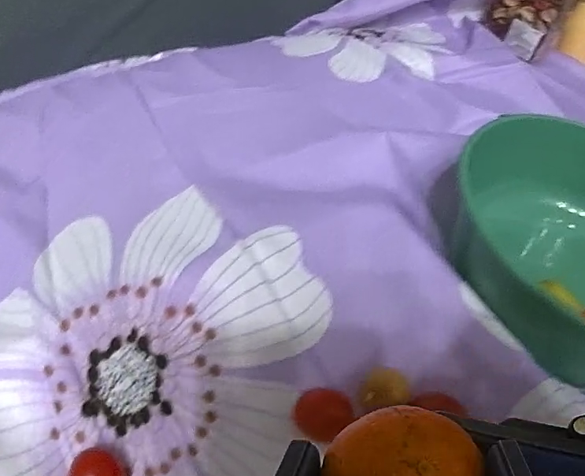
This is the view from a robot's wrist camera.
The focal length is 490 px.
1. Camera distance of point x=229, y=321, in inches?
9.9
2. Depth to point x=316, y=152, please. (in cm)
37.0
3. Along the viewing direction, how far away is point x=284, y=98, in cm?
43.5
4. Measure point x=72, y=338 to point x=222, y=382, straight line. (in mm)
83
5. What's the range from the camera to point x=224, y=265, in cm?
26.2
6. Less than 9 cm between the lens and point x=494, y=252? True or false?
False
